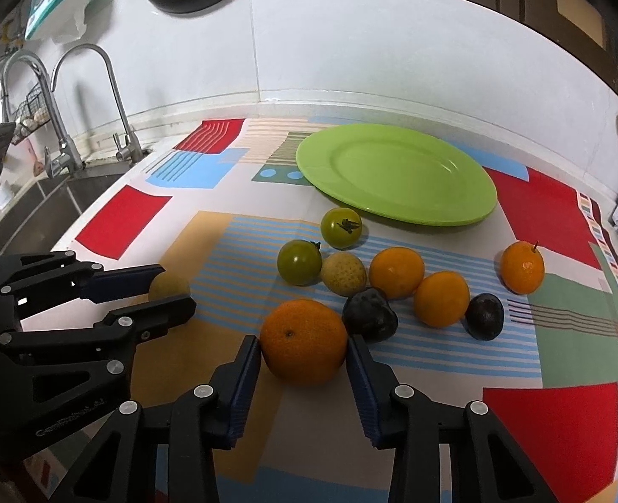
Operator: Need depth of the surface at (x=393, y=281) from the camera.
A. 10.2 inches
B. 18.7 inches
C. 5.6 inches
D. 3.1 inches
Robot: C.
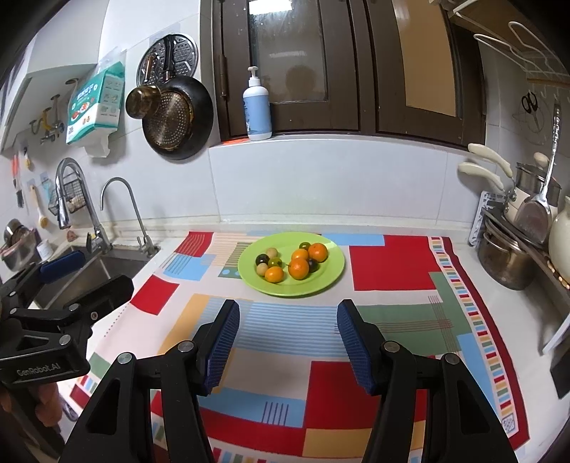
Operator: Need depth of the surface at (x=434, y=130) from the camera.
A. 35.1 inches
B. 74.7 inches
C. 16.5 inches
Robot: C.
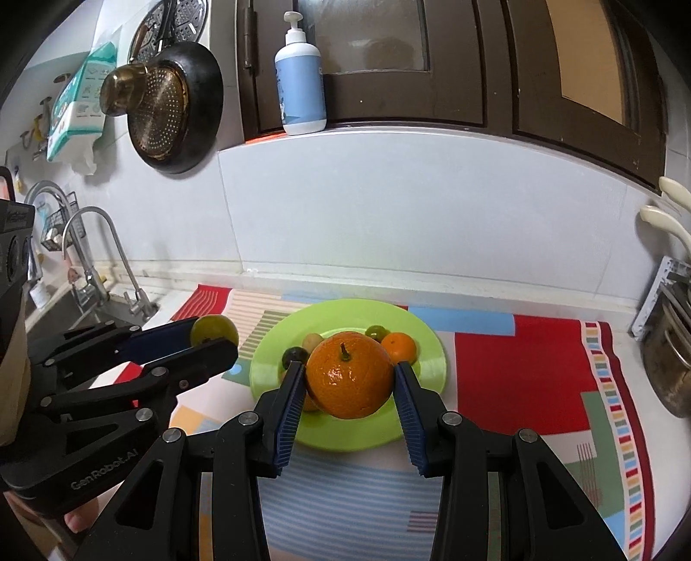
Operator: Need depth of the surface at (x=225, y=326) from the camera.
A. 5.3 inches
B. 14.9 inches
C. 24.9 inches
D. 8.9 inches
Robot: A.
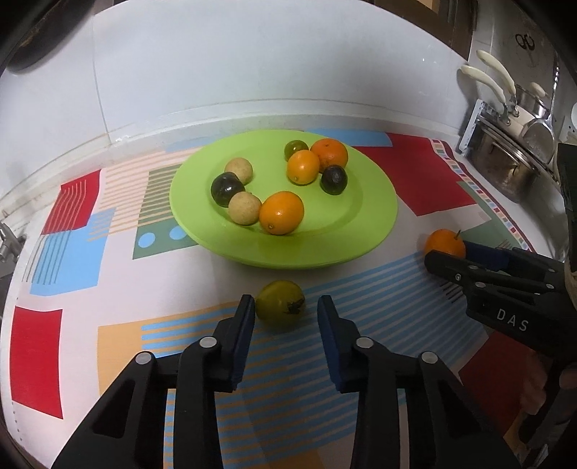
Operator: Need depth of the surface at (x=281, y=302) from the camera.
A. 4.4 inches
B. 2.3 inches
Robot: A.
